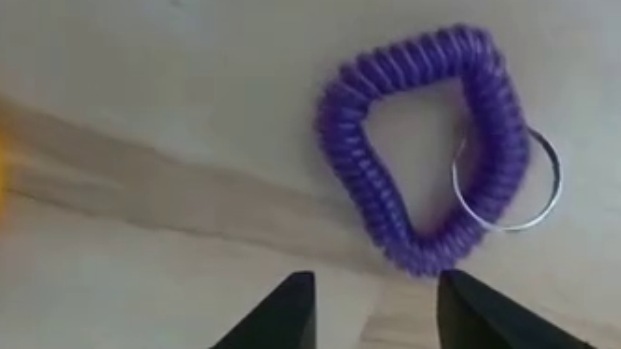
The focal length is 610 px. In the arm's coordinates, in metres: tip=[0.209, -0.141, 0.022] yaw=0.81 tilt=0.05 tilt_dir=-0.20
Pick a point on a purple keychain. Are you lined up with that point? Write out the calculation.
Purple keychain: pixel (431, 148)
Spot straight below the gripper: (373, 227)
Gap right in the picture ≈ 0.013 m
Gap up in the picture ≈ 0.017 m
Picture right, in the arm's axes = (cos(yaw), sin(yaw)) = (cos(0.81), sin(0.81)) = (0.689, 0.724)
Picture up, in the arm's axes = (-sin(yaw), cos(yaw)) = (-0.724, 0.689)
Move = gap right * picture right + gap up * picture up = 0.013 * (0.689, 0.724) + 0.017 * (-0.724, 0.689) = (-0.003, 0.021) m
Target = tip + move = (0.209, -0.141) + (-0.003, 0.021) = (0.206, -0.120) m
Length of the move = sqrt((-0.003)^2 + 0.021^2) = 0.021 m
Lined up (within 0.02 m)? 0.021 >= 0.02, so no
